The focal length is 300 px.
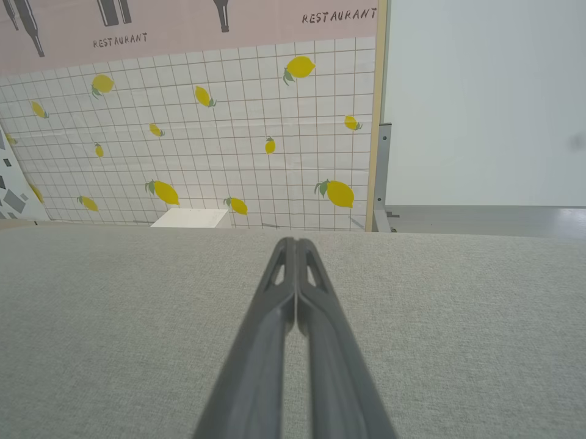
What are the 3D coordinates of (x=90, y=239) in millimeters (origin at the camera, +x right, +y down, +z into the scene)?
(-322, 32, 467)

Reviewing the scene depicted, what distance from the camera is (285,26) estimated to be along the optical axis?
0.735m

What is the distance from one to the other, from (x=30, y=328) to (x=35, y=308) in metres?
0.035

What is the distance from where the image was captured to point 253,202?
98.9cm

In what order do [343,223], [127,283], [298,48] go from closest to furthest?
[127,283], [298,48], [343,223]

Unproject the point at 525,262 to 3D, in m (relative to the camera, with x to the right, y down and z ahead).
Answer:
(0.272, 0.050, 0.353)

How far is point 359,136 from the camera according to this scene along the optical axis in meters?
0.835

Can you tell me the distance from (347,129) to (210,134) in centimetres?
40.1

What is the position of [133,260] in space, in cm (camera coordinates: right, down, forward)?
(-21.4, 5.5, 39.9)

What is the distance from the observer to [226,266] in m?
0.372

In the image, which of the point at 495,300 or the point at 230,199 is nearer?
the point at 495,300

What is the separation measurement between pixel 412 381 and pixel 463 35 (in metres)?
0.953

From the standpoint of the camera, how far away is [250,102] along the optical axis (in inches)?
32.96

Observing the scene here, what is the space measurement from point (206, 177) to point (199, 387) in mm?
813

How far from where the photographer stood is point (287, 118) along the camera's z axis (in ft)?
2.760

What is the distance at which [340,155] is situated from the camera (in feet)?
2.846

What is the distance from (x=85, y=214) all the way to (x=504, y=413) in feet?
4.422

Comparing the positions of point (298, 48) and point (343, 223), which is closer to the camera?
point (298, 48)

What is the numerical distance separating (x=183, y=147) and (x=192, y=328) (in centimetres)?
76.8

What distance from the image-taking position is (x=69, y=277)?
371 mm

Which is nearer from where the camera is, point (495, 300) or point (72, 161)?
point (495, 300)

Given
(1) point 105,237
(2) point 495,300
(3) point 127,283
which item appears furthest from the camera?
(1) point 105,237

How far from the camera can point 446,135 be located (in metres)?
0.960
